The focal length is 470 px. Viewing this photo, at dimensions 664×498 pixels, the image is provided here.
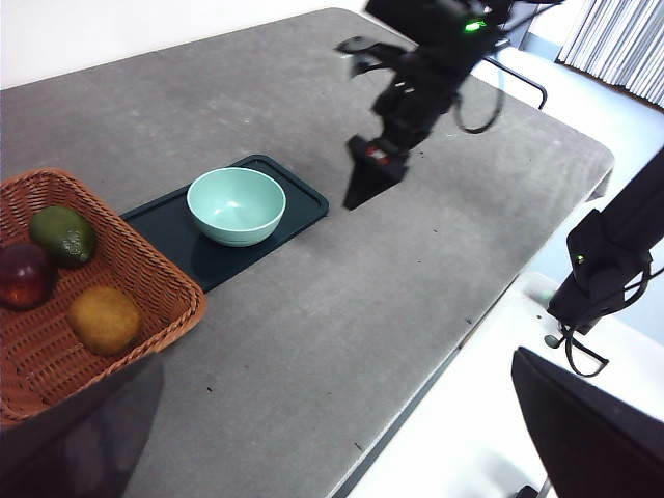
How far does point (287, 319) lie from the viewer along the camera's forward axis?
55.1 cm

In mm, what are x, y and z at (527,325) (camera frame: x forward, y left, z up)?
(609, -241, -98)

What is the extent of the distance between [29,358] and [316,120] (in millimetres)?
580

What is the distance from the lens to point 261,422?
0.46 meters

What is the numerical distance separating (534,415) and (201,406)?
1.362ft

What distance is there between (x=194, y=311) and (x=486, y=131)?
2.306 ft

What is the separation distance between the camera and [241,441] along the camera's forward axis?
0.45 metres

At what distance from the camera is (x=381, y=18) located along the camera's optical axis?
0.44m

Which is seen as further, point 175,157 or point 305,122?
point 305,122

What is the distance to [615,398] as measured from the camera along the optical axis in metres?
0.09

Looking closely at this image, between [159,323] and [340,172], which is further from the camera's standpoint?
[340,172]

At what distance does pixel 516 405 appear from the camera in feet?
1.74

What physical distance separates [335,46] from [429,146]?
15.39 inches

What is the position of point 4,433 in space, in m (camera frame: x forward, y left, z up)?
(0.084, 0.060, -0.033)

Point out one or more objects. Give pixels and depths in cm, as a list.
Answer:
- green fruit (61, 233): 50.2 cm
- dark flat plate (295, 198): 69.4 cm
- dark red fruit (24, 276): 46.0 cm
- golden fruit (104, 320): 45.0 cm
- teal bowl (236, 204): 64.5 cm
- wicker basket (156, 272): 49.7 cm

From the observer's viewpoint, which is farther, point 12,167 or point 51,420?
point 12,167

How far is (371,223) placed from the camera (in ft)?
2.27

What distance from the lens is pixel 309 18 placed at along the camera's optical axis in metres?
1.15
